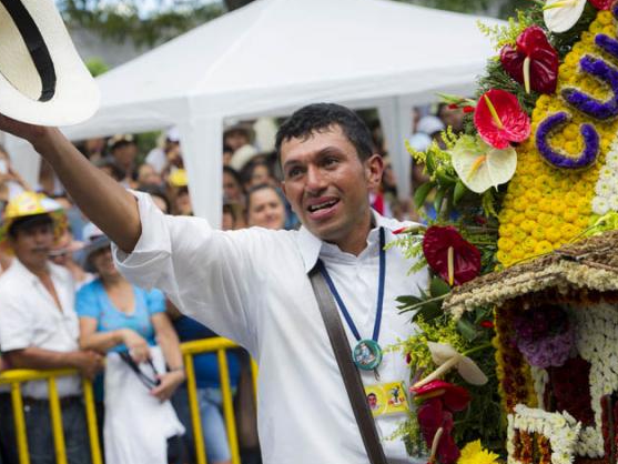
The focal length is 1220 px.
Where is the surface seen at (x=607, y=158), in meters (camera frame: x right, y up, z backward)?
(0.94, 0.23, -3.85)

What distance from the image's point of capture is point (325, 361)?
3929 millimetres

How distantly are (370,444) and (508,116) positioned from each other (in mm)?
1140

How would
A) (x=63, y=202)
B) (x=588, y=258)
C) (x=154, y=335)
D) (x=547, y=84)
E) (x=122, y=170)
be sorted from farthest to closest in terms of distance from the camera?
(x=122, y=170), (x=63, y=202), (x=154, y=335), (x=547, y=84), (x=588, y=258)

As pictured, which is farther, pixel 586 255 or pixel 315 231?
pixel 315 231

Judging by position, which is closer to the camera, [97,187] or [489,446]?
[97,187]

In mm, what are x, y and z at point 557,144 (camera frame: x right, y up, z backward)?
(793, 278, -3904)

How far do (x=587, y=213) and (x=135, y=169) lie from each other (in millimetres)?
8136

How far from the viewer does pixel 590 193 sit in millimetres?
3843

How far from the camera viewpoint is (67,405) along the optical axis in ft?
21.2

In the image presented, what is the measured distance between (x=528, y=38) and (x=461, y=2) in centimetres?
1767

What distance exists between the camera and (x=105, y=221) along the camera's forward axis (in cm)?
348

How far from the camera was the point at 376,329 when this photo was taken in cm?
398

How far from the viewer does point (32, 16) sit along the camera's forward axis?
3.27 meters

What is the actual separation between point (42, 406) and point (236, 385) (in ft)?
3.68

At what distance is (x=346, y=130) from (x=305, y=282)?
21.5 inches

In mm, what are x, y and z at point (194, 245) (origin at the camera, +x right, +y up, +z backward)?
(-358, -43, -3810)

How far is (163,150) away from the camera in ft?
37.5

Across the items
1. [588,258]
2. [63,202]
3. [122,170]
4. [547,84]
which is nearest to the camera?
[588,258]

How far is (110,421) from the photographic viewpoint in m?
6.40

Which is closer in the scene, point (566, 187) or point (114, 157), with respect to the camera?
point (566, 187)

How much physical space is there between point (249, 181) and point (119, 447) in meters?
3.31

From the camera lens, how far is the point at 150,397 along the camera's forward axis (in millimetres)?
6460
